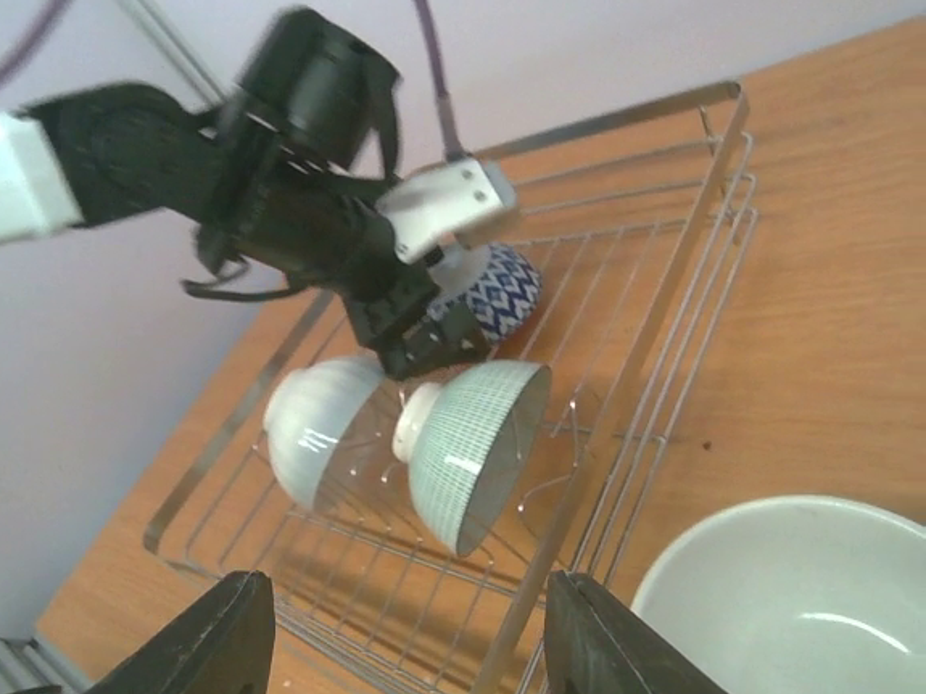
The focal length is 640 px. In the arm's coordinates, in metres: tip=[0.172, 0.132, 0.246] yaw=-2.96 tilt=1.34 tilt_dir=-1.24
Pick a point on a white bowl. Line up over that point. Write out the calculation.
White bowl: pixel (311, 409)
Where the gripper would land: below the image
Offset right in the image ≈ -0.159 m
Offset up in the image ≈ 0.243 m
Image right, in the arm's axes = (cos(yaw), sin(yaw)) = (cos(-2.96), sin(-2.96)) = (-0.984, -0.181)
Image up, in the arm's axes = (-sin(yaw), cos(yaw)) = (0.181, -0.984)
Move = offset right × image right + offset up × image up = -0.159 × (-0.984, -0.181) + 0.243 × (0.181, -0.984) = (0.200, -0.210) m
New position = tip + move = (0.172, 0.132) + (0.200, -0.210) = (0.372, -0.078) m
Length of the move = √(0.200² + (-0.210)²) = 0.290 m
Lined up before moving (within 0.02 m)? 0.290 ≥ 0.02, so no
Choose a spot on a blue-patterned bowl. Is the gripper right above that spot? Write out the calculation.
Blue-patterned bowl: pixel (491, 277)
Where the gripper would land: below the image
Offset right in the image ≈ -0.042 m
Offset up in the image ≈ 0.360 m
Image right, in the arm's axes = (cos(yaw), sin(yaw)) = (cos(-2.96), sin(-2.96)) = (-0.984, -0.181)
Image up, in the arm's axes = (-sin(yaw), cos(yaw)) = (0.181, -0.984)
Move = offset right × image right + offset up × image up = -0.042 × (-0.984, -0.181) + 0.360 × (0.181, -0.984) = (0.106, -0.347) m
New position = tip + move = (0.172, 0.132) + (0.106, -0.347) = (0.278, -0.215) m
Length of the move = √(0.106² + (-0.347)²) = 0.363 m
Lined up (within 0.02 m)? 0.363 ≥ 0.02, so no
